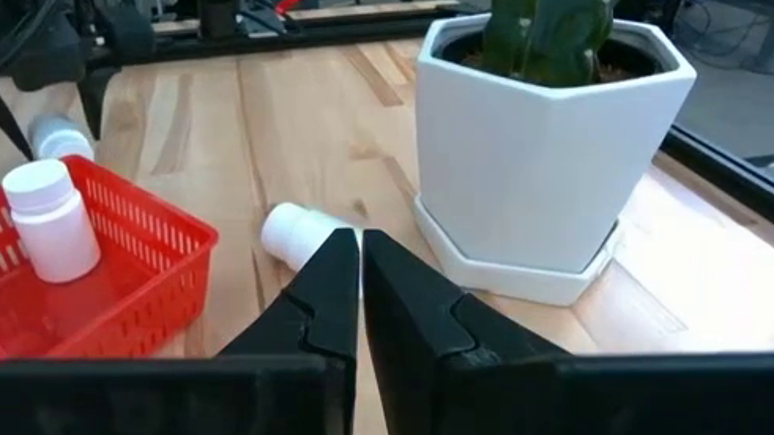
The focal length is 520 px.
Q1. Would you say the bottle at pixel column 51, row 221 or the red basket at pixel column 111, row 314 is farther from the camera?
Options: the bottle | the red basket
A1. the bottle

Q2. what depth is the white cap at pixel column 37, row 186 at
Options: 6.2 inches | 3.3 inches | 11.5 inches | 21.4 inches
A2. 11.5 inches

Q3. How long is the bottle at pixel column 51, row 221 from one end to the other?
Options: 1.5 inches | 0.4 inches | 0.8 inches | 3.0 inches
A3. 3.0 inches

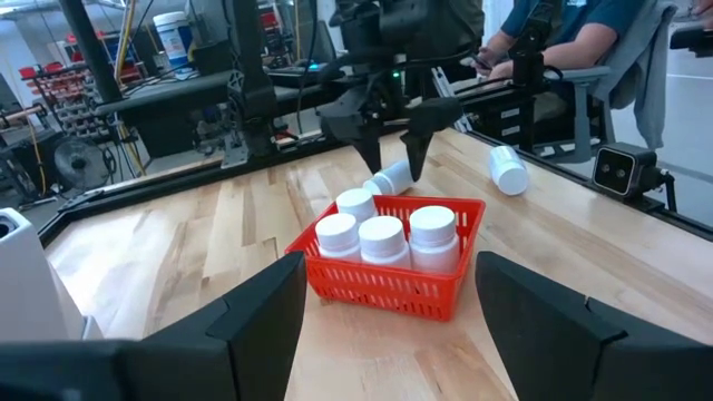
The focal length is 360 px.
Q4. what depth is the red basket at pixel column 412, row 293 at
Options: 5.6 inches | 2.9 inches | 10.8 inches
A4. 10.8 inches

